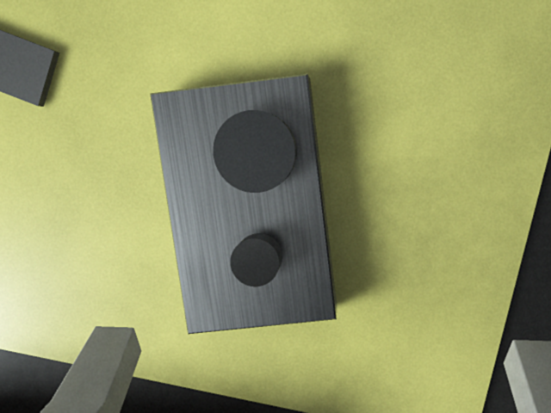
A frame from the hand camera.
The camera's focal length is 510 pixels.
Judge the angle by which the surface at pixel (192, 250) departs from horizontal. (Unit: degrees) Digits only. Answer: 0
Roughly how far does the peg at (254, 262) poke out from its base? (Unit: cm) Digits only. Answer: 0.8
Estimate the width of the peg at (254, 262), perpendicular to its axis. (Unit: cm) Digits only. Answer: 1.4
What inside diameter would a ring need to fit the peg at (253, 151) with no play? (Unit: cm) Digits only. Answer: 2.3
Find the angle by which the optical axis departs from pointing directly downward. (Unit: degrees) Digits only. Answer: 11
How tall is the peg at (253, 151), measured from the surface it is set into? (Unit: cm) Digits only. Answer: 0.6
